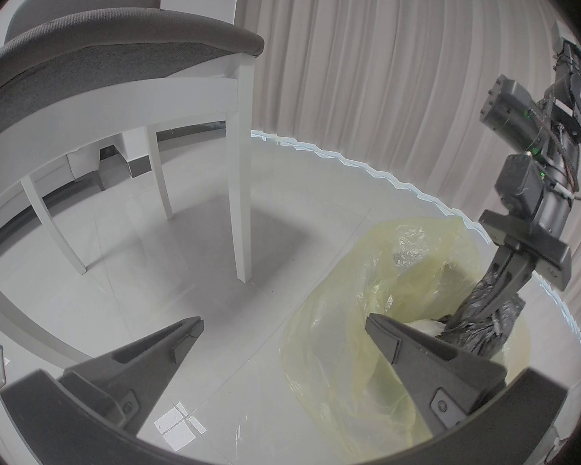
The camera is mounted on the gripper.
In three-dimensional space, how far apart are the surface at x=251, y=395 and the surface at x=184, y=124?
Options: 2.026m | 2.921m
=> 2.026m
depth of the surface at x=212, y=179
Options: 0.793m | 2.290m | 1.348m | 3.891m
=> 0.793m
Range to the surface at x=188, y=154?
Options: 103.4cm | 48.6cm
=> 103.4cm
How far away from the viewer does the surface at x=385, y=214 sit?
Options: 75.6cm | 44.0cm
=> 75.6cm
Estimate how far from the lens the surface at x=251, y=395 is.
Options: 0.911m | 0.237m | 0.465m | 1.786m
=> 0.237m
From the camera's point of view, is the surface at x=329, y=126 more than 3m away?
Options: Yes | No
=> No
